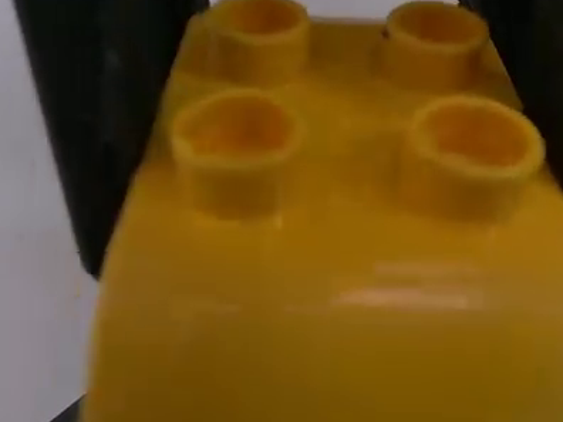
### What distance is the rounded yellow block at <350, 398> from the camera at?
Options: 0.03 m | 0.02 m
0.03 m

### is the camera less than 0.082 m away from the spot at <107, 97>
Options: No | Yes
Yes

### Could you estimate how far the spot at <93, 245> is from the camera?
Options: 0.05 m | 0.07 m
0.05 m

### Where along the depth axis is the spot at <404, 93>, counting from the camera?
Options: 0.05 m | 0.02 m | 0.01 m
0.05 m

